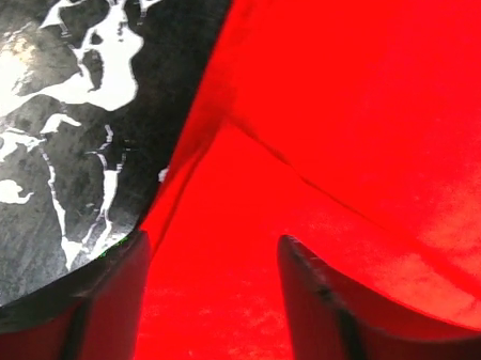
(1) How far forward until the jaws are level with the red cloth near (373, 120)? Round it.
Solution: Around 6 cm forward.
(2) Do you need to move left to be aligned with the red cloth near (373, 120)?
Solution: no
